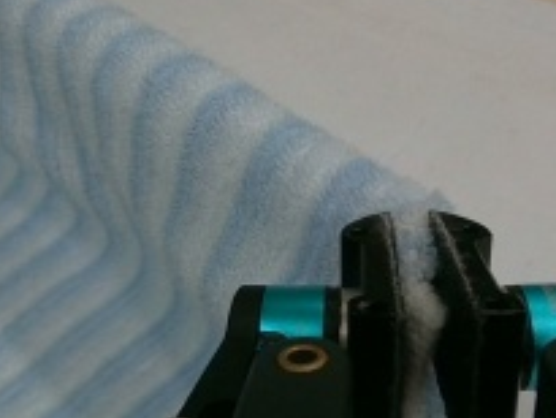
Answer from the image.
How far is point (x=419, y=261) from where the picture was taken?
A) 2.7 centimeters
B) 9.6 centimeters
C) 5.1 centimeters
B) 9.6 centimeters

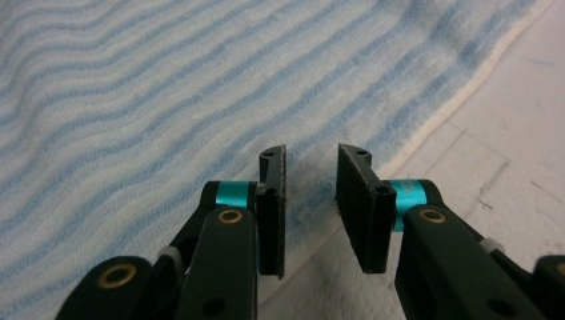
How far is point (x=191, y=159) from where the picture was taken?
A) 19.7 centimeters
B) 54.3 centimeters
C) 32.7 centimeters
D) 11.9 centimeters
D) 11.9 centimeters

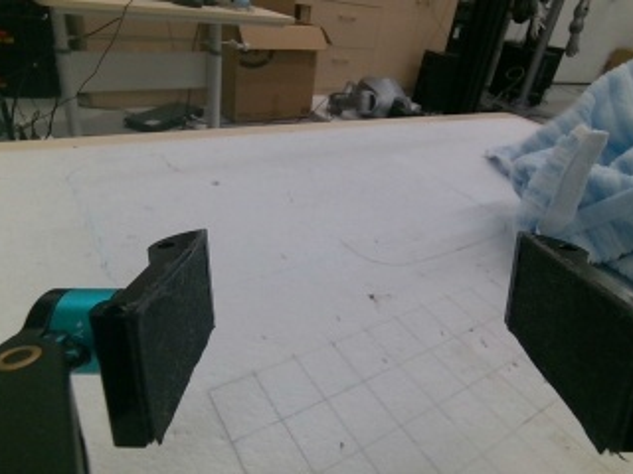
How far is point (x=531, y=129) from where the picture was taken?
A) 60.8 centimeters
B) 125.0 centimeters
A) 60.8 centimeters

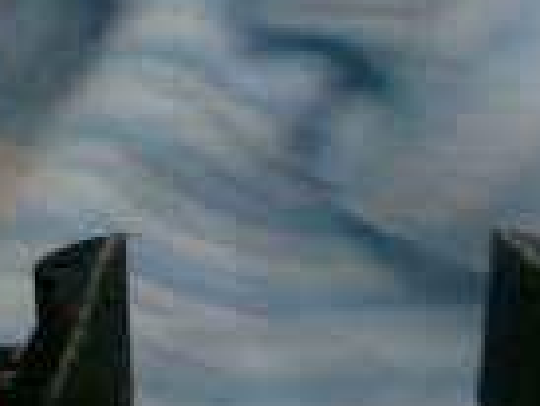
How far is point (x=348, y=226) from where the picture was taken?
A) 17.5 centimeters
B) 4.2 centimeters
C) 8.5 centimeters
A) 17.5 centimeters

